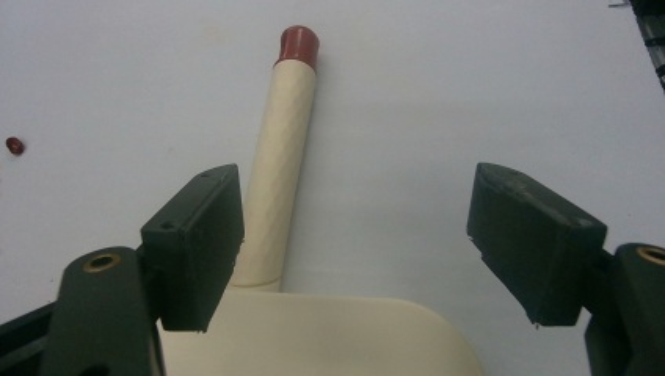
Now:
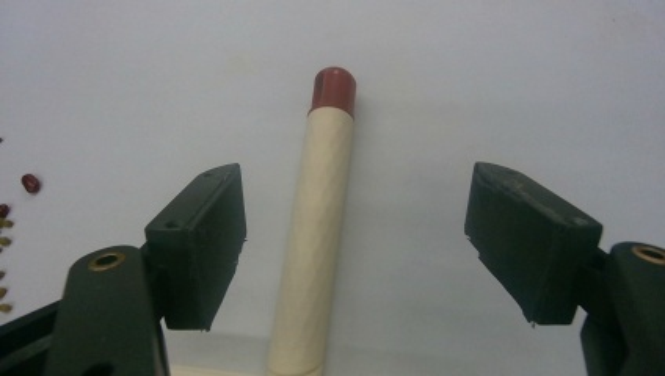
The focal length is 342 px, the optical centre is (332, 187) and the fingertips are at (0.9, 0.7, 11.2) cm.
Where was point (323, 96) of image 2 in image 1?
[288, 50]
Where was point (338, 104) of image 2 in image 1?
[301, 57]
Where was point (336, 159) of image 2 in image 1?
[298, 105]
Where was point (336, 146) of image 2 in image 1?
[297, 93]
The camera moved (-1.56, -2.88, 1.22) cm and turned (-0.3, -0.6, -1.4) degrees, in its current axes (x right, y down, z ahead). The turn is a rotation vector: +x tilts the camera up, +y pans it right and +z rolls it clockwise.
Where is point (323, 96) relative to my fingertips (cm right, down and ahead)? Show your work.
Same point in image 1: (288, 50)
Lens distortion: small
Without the rotation = (288, 50) rotated by (0.3, 0.6, 1.4) degrees = (295, 47)
Shift in y = 47 - 96 = -49 px
Pixels from centre = 47 - 187 = -140 px
Depth = (focal length * move down - pixels from centre * move ahead) / shift = (342 * (-2.88) - (-140) * 1.22) / (-49) = (-984.96 - (-170.8)) / (-49) = -814.16 / (-49) = 16.6 cm
Right of the camera = (x - centre x) * depth / focal length = (323 - 332) * 16.6 / 342 = -0.4 cm
Down from the camera = (y - centre y) * depth / focal length = (96 - 187) * 16.6 / 342 = -4.4 cm
From the fingertips = (right, down, depth) - fingertips = (-0.4, -4.4, 16.6) - (0.9, 0.7, 11.2) = (-1.3, -5.1, 5.4) cm
Between the fingers? no
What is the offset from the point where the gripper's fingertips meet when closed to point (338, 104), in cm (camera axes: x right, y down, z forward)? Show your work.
Same point in image 1: (301, 57)
Lens distortion: small
Without the rotation = (301, 57) rotated by (0.3, 0.6, 1.4) degrees = (308, 54)
Shift in y = 54 - 104 = -50 px
Pixels from centre = 54 - 187 = -133 px
Depth = (focal length * move down - pixels from centre * move ahead) / shift = (342 * (-2.88) - (-133) * 1.22) / (-50) = (-984.96 - (-162.26)) / (-50) = -822.7 / (-50) = 16.5 cm
Right of the camera = (x - centre x) * depth / focal length = (338 - 332) * 16.5 / 342 = 0.3 cm
Down from the camera = (y - centre y) * depth / focal length = (104 - 187) * 16.5 / 342 = -4.0 cm
From the fingertips = (right, down, depth) - fingertips = (0.3, -4.0, 16.5) - (0.9, 0.7, 11.2) = (-0.6, -4.7, 5.3) cm
Between the fingers? no
